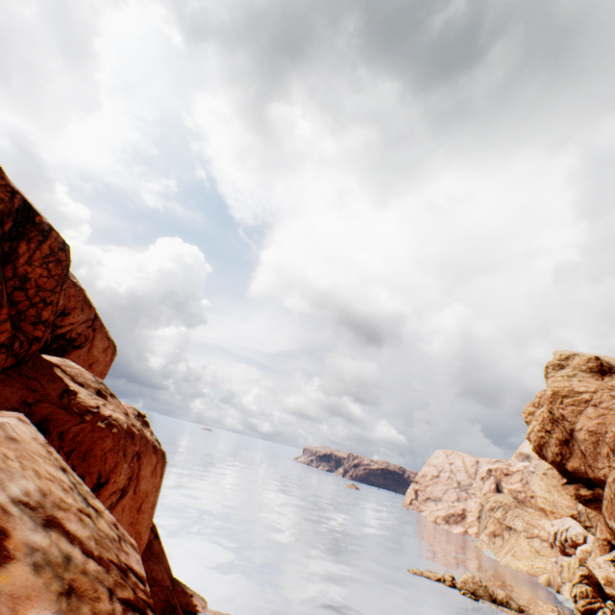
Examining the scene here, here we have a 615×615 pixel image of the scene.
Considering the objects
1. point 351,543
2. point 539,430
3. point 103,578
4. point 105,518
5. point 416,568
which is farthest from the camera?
point 351,543

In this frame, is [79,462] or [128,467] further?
[128,467]

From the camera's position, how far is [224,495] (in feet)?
249

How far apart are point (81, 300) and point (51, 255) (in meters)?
14.2

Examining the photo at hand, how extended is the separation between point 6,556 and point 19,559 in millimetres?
144

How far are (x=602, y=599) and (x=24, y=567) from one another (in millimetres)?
88509

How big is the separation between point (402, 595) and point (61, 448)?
53.0 m

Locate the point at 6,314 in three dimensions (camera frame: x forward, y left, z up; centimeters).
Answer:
(1045, 1023, -24)

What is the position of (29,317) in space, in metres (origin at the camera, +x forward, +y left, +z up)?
(12.70, 11.49, -0.42)

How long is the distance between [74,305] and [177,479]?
2871 inches

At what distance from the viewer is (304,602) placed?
35594mm

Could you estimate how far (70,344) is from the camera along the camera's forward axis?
89.2 ft

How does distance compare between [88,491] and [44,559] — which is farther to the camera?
[88,491]

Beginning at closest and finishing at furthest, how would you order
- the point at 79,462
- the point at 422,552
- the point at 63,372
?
the point at 79,462, the point at 63,372, the point at 422,552

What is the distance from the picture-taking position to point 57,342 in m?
24.0

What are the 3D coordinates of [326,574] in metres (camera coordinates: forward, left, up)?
(44.84, -2.73, -38.89)

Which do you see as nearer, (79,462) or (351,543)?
(79,462)

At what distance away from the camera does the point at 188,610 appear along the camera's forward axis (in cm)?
2730

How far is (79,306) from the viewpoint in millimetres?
25078

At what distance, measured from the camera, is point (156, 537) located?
2877 cm

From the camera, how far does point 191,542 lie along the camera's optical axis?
145ft

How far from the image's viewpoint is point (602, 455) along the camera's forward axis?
1475 inches

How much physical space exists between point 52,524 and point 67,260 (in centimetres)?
1390
